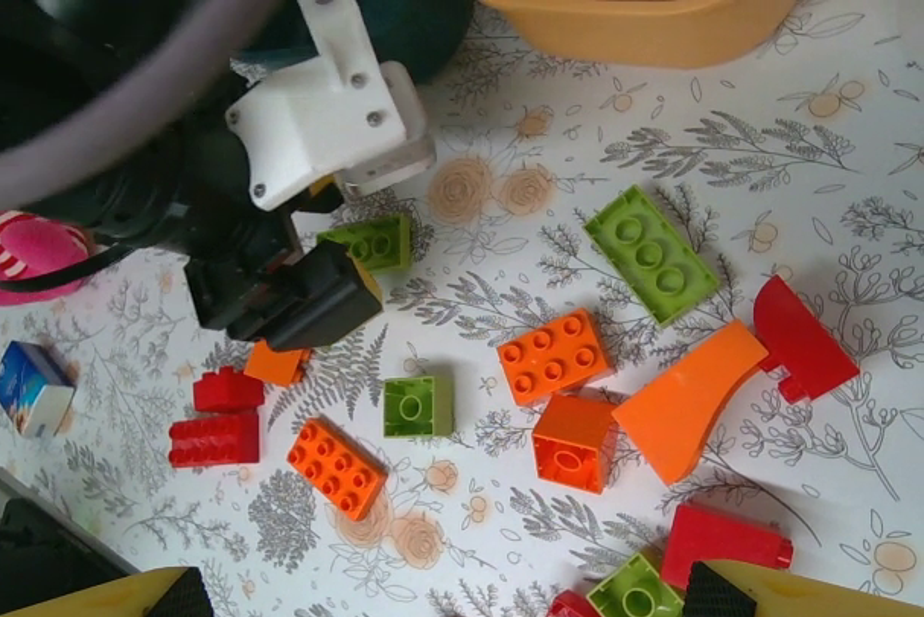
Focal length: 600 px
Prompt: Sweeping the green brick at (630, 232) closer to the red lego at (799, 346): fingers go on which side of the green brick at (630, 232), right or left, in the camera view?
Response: Left.

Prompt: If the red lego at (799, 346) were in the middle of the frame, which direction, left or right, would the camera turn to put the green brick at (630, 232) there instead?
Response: Left.

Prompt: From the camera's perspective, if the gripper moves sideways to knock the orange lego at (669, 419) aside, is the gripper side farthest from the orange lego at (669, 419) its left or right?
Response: Left.

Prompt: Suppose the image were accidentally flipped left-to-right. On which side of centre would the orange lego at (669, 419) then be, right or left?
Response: Left.

